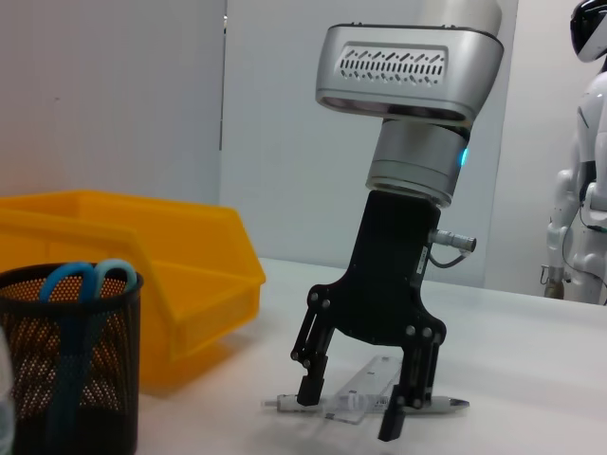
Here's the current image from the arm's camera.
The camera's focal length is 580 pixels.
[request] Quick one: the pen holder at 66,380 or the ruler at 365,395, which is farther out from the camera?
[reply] the ruler
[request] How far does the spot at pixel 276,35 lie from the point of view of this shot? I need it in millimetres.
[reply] 831 mm
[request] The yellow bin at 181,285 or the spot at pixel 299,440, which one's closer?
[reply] the spot at pixel 299,440
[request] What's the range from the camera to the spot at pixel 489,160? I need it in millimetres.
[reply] 760 mm
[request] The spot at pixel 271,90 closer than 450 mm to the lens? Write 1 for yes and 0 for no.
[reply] 0
